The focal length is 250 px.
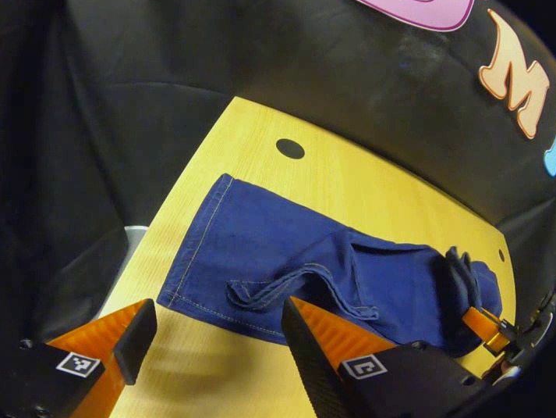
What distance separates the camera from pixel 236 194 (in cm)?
29.3

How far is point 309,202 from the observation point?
0.34m

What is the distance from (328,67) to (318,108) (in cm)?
10.2

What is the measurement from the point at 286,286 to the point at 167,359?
0.413 feet

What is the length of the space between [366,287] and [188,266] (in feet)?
0.68

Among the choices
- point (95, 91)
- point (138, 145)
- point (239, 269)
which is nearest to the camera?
point (239, 269)

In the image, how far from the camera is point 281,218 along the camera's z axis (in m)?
0.30

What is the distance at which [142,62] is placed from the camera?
0.32 meters

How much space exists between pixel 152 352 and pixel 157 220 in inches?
5.89

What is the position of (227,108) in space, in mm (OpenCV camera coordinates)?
(-84, -206, 412)

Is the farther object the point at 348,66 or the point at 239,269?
the point at 348,66

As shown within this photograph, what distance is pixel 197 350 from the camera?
17.6cm

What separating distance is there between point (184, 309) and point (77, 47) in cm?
47.0

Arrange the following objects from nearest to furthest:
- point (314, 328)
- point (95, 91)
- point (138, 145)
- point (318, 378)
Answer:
point (318, 378) → point (314, 328) → point (95, 91) → point (138, 145)

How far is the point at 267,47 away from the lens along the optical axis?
339 mm

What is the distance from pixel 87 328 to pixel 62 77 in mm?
459

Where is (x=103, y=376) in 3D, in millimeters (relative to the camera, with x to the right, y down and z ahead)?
(-56, 70, 52)

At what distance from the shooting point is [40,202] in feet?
1.08

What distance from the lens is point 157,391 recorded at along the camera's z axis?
0.14 meters

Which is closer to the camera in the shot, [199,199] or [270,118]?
[199,199]

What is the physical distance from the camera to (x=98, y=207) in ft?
1.72

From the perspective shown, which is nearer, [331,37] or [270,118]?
[331,37]

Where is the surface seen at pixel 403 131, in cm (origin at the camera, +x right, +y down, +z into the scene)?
(27.2, -17.6, 45.6)
